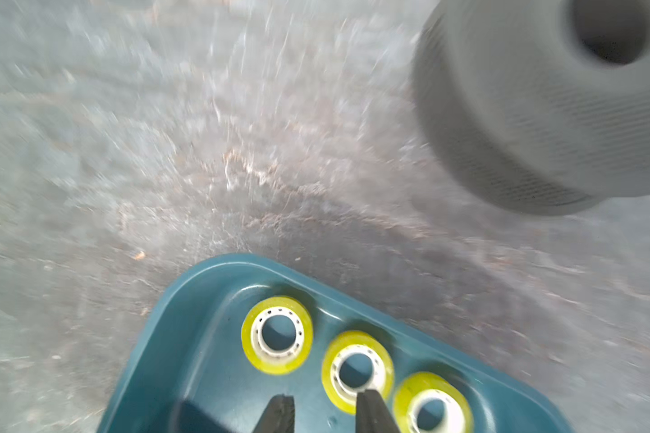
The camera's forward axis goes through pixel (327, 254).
how far away is the grey spool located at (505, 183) from the gripper's fingertips in x, y and z? use inches and camera axes x right, y down, z forward, measuring from the fingertips.
=> [5.4, -3.8, 5.4]
